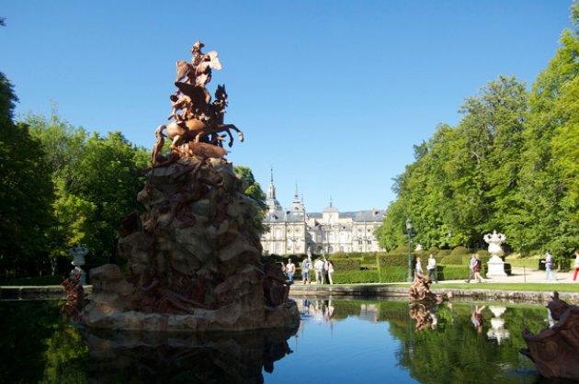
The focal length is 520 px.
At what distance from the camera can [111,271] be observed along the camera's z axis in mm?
13609

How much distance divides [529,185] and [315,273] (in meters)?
15.8

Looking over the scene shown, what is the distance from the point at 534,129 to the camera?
34.4 m

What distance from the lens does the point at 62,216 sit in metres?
34.7

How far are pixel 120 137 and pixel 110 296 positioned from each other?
36.3 m

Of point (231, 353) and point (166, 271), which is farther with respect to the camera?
point (166, 271)

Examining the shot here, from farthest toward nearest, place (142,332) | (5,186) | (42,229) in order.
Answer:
(42,229) → (5,186) → (142,332)

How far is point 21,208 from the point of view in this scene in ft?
86.4

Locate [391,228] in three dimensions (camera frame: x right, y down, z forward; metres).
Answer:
(12.46, 4.45, 63.56)

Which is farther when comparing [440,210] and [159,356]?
[440,210]

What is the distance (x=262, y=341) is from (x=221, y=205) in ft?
13.2

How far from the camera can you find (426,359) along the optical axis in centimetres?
972

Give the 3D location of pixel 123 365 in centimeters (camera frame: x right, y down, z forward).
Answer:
(-303, 317, 947)

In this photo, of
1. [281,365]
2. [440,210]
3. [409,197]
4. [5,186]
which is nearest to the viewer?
[281,365]

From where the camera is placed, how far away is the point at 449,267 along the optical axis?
1219 inches

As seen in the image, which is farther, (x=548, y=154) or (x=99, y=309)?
(x=548, y=154)

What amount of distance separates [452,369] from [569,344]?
1.87 m

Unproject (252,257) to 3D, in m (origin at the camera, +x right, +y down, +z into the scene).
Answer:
(-1.00, 1.77, 13.95)

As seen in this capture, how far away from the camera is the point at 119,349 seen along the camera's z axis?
35.9 feet

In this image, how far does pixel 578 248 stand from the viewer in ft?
109

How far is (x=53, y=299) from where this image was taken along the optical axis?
25328 millimetres

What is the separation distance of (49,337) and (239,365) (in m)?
6.15

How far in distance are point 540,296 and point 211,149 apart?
1427 centimetres
